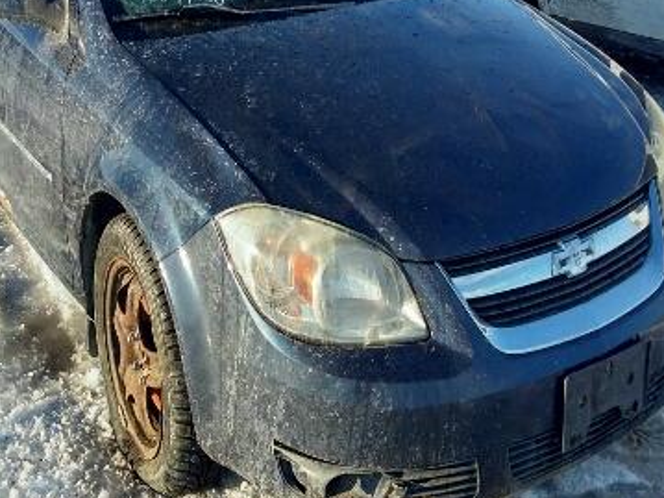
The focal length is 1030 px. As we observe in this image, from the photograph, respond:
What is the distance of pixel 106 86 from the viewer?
9.18 ft

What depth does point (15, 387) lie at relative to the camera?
3309 mm

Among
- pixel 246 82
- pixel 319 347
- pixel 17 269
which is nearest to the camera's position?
pixel 319 347

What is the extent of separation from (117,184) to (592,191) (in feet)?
3.94

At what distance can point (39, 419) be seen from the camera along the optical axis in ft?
10.3

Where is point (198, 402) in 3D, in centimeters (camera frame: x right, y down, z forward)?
(-32, 37, 249)

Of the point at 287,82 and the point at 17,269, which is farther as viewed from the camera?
the point at 17,269

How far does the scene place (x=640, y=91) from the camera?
10.3 ft

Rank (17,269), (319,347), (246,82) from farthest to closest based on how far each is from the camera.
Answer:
(17,269)
(246,82)
(319,347)

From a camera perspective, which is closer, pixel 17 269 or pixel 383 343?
pixel 383 343

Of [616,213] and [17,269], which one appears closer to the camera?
[616,213]

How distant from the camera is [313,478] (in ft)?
7.76

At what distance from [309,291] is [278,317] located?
0.30 ft

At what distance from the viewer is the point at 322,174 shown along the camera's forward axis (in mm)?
2441

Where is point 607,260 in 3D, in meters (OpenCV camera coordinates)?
(0.66, 0.02, 2.53)

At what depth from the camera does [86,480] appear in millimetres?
2918

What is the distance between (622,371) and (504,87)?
850mm

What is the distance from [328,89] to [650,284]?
3.14 ft

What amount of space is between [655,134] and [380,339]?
1136 millimetres

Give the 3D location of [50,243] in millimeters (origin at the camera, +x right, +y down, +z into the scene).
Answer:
(-891, -17, 3211)

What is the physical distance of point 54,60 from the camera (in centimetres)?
304

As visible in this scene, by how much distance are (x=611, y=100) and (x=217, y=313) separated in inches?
52.3

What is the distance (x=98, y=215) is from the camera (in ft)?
9.51
